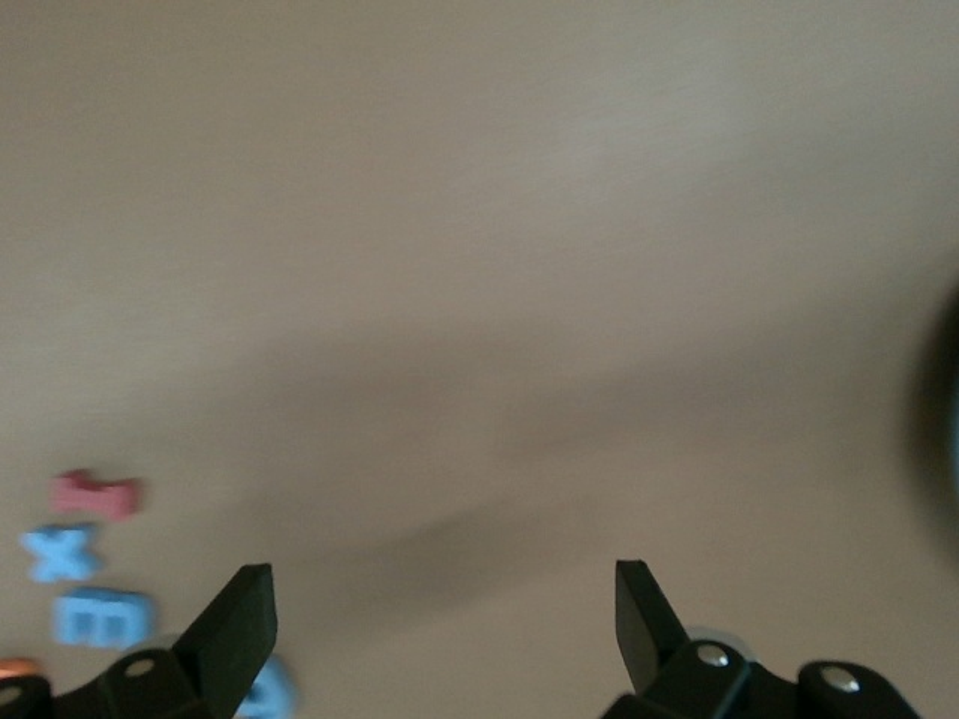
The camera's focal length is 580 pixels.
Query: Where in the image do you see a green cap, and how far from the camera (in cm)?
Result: not in this picture
Query: Before I do anything, I need to know how wide the blue letters at (101, 614) is. (in cm)
Result: 2.6
